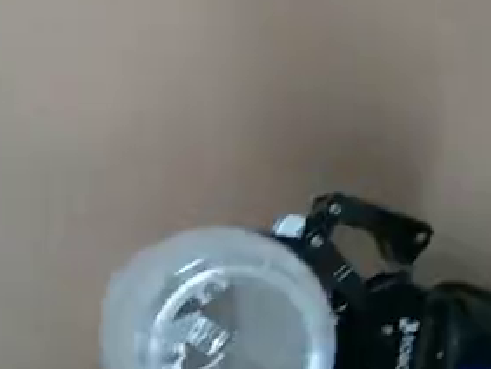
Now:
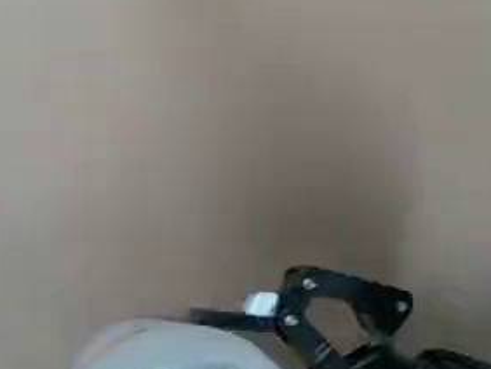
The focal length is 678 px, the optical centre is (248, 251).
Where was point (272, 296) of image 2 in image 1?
[300, 219]
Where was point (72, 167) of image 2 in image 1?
[113, 89]
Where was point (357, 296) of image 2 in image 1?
[379, 226]
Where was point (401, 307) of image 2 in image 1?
[420, 237]
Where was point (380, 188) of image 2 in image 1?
[408, 129]
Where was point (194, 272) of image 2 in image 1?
[223, 197]
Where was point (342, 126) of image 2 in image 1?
[375, 65]
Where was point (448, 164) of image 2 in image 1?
[477, 110]
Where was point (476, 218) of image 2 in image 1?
out of view
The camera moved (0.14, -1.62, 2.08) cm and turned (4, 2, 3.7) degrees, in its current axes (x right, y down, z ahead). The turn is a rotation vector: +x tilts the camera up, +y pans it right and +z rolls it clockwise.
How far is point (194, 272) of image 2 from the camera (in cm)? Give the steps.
In image 1: (223, 197)
Lens distortion: small
Corrected for the turn = (223, 197) rotated by (-4, -2, -3.7) degrees = (197, 247)
Shift in y = 247 - 272 = -25 px
Pixels from centre = 247 - 251 = -4 px
Depth = (focal length * move down - pixels from centre * move ahead) / shift = (678 * (-1.62) - (-4) * 2.08) / (-25) = (-1098.36 - (-8.32)) / (-25) = -1090.04 / (-25) = 43.6 cm
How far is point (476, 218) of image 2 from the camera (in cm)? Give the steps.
In image 1: out of view, so can't triangulate
Depth by eye: about 47.3 cm
